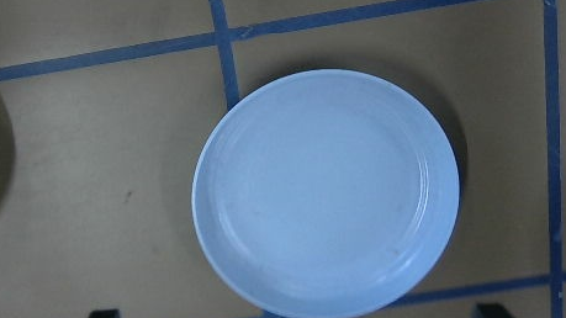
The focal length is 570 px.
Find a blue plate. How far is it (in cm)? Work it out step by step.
Location: (326, 181)
Endpoints: (192, 195), (458, 195)
Size in pixels = 458 - 192 = 266 px
Physical size ≈ 20.0 cm
Distance from the camera = focal length × physical size / size in pixels = 570 × 20.0 / 266 = 42.9 cm
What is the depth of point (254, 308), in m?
0.48
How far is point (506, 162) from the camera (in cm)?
44.4
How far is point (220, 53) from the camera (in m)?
0.42
